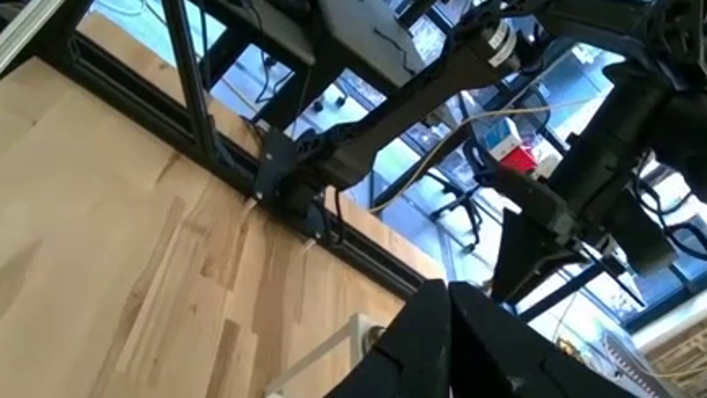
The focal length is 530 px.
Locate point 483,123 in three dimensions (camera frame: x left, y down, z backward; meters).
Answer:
(-0.666, -0.387, -2.661)

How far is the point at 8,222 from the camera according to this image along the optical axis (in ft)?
1.64

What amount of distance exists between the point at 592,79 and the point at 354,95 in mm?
1840

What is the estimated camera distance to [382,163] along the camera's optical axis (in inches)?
142.70

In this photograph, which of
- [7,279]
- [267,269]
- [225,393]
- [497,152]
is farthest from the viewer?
[497,152]

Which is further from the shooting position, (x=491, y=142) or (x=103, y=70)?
(x=491, y=142)

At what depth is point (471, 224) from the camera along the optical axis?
404.1 cm

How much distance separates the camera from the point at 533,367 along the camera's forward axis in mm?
65

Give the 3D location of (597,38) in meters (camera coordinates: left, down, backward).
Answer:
(-0.221, -0.146, -0.461)

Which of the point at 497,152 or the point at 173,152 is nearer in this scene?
the point at 173,152

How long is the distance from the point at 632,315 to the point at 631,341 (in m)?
0.27

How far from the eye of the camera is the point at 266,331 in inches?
24.78

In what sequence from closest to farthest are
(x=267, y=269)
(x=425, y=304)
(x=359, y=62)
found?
(x=425, y=304) < (x=267, y=269) < (x=359, y=62)

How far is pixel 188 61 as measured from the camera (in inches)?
26.45

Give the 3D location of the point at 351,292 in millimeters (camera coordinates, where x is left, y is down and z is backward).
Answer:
(2, 142, -804)

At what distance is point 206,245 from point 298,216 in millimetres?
179

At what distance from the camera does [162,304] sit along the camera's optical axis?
555mm

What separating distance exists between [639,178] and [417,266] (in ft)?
2.15

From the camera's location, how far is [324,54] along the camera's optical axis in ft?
3.86

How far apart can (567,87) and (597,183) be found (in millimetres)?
4004

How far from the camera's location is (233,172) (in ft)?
2.50

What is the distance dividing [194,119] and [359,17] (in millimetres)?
785
